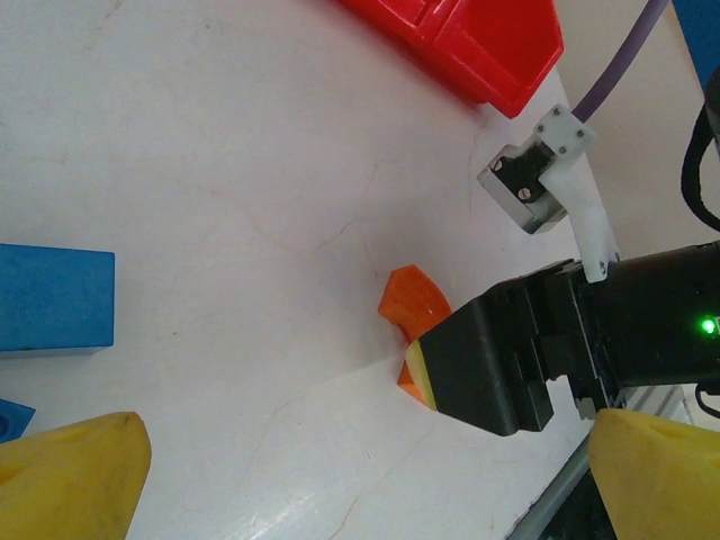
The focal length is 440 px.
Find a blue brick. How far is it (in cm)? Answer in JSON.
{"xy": [56, 298], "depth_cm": 13.4}
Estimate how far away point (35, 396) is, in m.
0.150
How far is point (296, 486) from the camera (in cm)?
20.5
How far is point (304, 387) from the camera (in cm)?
22.0
